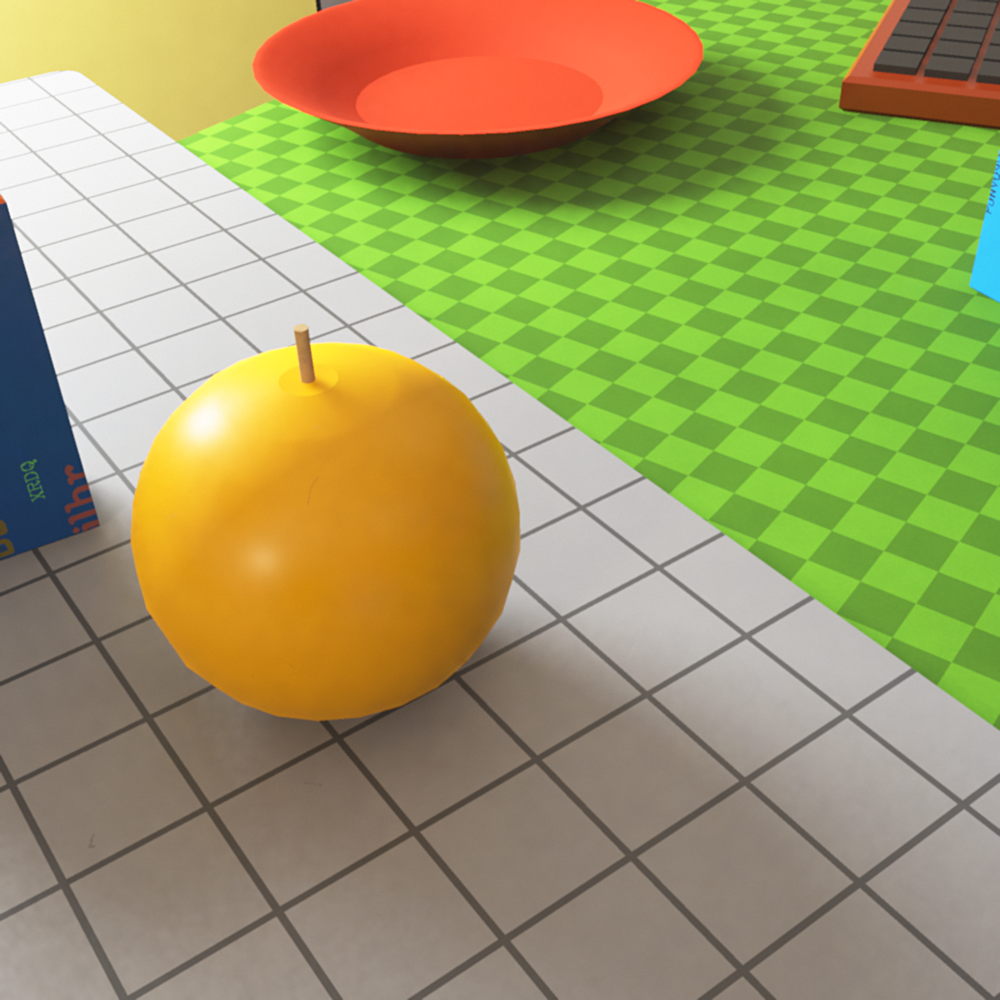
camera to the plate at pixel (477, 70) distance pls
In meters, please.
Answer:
0.526
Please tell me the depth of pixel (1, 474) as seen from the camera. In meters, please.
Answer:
0.271
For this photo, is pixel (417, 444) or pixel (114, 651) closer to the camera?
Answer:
pixel (417, 444)
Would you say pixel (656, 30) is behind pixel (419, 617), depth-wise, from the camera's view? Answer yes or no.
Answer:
Yes.
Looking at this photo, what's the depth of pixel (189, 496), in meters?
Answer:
0.207
